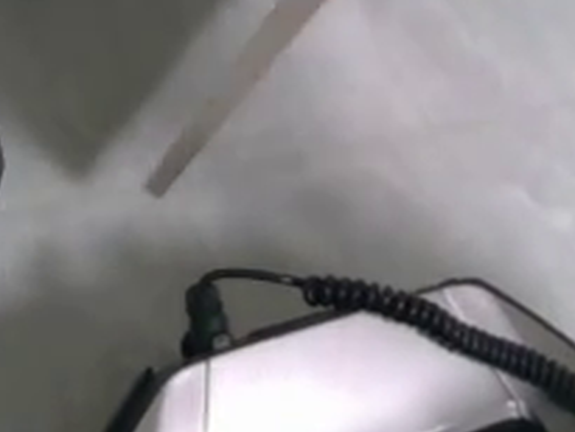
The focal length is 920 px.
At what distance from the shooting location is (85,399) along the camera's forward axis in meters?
0.783

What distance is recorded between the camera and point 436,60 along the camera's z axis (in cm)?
95.3

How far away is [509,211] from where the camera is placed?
0.967 meters

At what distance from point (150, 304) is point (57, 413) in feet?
0.395

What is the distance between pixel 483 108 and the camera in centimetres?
96.9

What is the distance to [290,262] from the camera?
2.851 feet

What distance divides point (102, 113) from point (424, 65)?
34.2 centimetres

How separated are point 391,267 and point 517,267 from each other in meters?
0.149

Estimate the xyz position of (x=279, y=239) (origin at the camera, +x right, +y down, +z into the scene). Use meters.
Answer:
(-0.010, 0.020, 0.867)

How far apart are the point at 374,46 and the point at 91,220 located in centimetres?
34.2

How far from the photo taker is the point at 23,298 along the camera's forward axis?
77.3 cm

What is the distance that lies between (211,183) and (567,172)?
40.6 cm

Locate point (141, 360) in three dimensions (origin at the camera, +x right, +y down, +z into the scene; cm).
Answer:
(-12.9, 12.4, 80.4)

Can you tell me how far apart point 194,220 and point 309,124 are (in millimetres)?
152

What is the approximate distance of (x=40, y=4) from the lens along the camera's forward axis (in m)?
0.808

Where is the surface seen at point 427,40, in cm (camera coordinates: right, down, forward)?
(14.6, -18.6, 95.1)

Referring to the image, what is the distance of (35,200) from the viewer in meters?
0.787

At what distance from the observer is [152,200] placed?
0.826m
